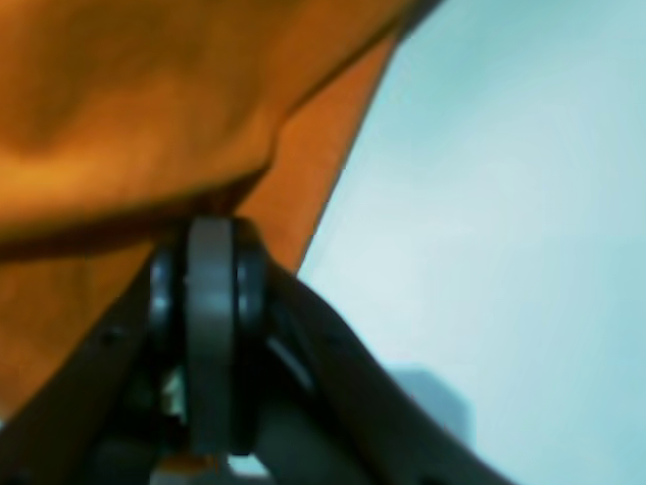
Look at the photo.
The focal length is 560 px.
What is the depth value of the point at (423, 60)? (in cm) 17.2 cm
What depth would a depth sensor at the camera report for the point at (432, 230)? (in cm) 16.7 cm
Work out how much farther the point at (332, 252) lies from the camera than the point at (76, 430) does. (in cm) 10.3 cm
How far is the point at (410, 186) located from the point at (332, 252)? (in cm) 2.9 cm
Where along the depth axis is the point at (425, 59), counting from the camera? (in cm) 17.3 cm
